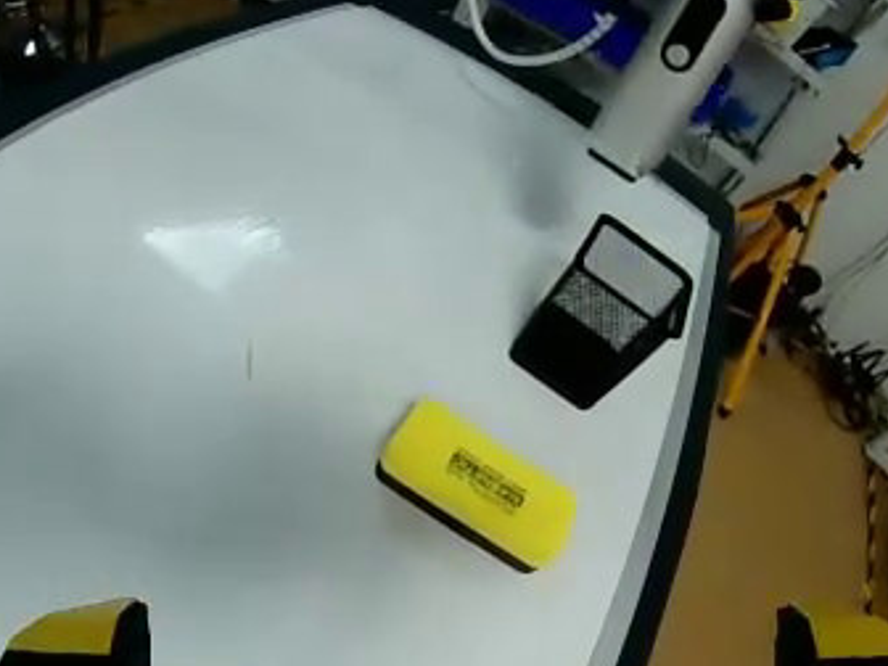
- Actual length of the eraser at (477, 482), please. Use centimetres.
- Approx. 11.4 centimetres.
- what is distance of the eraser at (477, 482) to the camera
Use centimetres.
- Approx. 29.3 centimetres.
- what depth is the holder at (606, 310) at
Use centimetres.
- Approx. 32.6 centimetres.
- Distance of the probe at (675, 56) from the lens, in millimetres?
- Approx. 262 millimetres.
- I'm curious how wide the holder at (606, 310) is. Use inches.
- Approx. 2.9 inches.
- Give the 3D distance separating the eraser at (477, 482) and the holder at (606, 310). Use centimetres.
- Approx. 12.8 centimetres.
